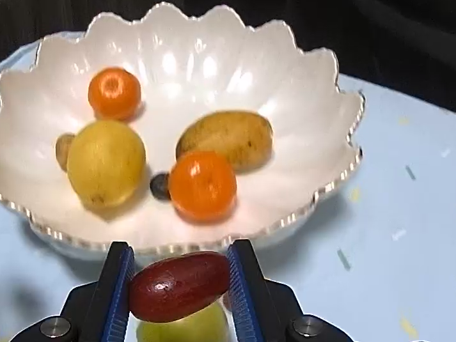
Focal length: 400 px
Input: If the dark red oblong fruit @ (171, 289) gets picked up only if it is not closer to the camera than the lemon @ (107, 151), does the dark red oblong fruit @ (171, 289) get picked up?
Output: no
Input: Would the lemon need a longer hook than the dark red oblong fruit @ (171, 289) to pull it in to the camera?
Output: yes
